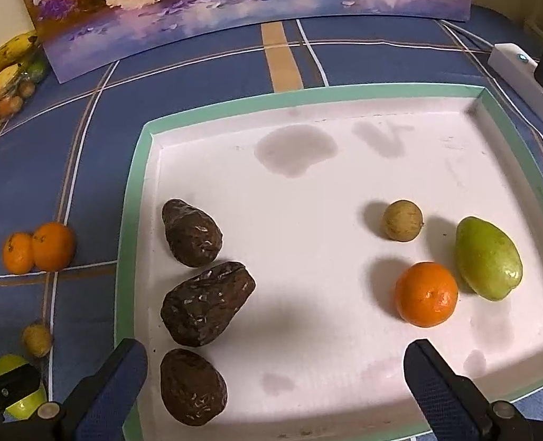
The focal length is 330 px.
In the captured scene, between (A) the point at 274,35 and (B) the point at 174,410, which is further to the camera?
(A) the point at 274,35

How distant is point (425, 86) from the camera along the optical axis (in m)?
0.23

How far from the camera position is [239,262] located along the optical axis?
0.600 ft

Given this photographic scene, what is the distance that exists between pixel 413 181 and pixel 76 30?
1.407 ft

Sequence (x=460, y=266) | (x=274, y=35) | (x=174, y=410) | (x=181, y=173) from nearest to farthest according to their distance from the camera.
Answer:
(x=174, y=410) < (x=460, y=266) < (x=181, y=173) < (x=274, y=35)

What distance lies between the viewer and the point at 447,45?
30.5 centimetres

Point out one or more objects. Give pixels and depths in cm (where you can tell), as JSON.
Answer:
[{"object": "power strip", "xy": [534, 92]}, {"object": "small brown fruit", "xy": [403, 220], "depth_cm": 17.5}, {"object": "green mango", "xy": [487, 257], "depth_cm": 14.7}]

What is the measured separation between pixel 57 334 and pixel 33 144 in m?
0.24

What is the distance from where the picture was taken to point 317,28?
0.33m

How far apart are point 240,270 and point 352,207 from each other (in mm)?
85

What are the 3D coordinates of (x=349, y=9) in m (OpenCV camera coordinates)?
(0.096, -0.268, 0.337)

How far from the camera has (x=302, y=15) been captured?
343 millimetres

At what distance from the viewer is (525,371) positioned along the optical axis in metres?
0.14

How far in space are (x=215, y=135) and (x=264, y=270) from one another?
12.0cm

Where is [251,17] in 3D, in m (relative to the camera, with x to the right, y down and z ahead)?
(-0.024, -0.251, 0.342)

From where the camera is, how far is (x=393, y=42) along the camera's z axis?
306 millimetres

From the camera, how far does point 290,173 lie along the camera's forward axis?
0.742 feet

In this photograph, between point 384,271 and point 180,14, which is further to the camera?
point 180,14
